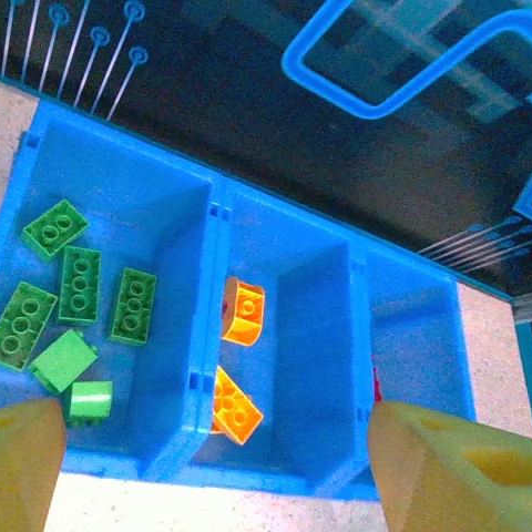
the blue tray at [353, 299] horizontal side vs hand - Right
TCP approach offset of the orange block at [244, 299] - 0.300 metres
range to the green brick at [17, 331] from gripper tips - 0.278 metres
forward end effector travel left to the blue tray - 0.271 metres
L/R offset from the gripper to the orange block at [244, 299] - Right: 0.029 metres
